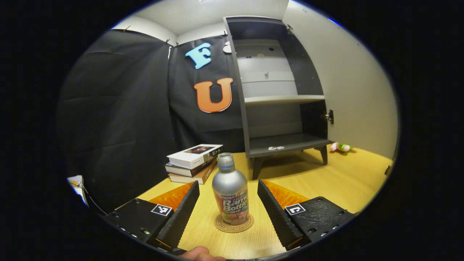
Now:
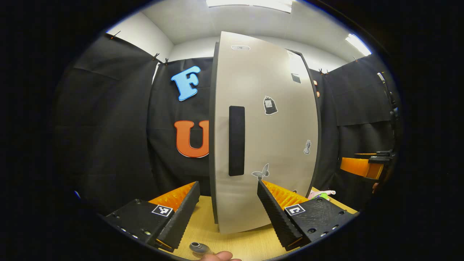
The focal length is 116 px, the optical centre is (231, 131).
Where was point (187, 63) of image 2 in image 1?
[197, 42]
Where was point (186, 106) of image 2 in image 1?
[203, 71]
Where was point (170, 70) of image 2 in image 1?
[182, 49]
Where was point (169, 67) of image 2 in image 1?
[180, 48]
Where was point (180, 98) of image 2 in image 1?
[196, 67]
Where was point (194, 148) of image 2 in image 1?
[215, 102]
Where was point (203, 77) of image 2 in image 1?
[214, 49]
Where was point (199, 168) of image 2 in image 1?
[221, 121]
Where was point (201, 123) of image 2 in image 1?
[218, 81]
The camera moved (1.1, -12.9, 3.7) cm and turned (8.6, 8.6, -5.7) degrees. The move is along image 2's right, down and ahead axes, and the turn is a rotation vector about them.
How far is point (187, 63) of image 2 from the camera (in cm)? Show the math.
Same point in image 1: (197, 42)
Lens distortion: too large to triangulate
Depth by eye ≈ 41.3 cm
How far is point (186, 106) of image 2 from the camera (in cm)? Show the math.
Same point in image 1: (203, 71)
Lens distortion: too large to triangulate
Depth by eye ≈ 39.9 cm
